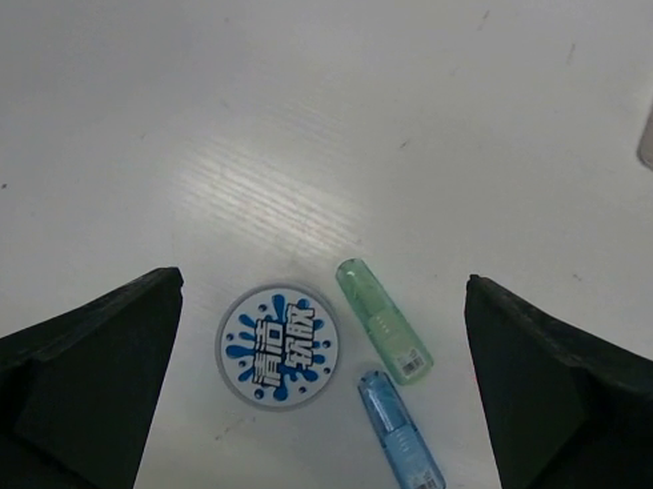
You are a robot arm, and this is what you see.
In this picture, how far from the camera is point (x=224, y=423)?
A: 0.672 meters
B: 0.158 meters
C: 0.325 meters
C: 0.325 meters
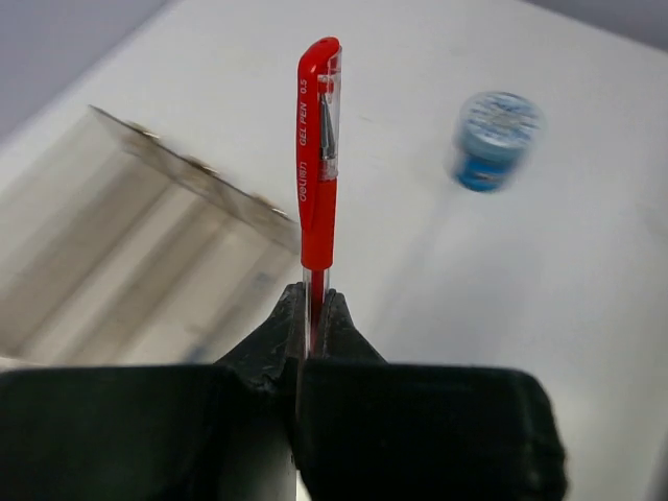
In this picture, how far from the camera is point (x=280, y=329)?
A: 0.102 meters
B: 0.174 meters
A: 0.102 meters
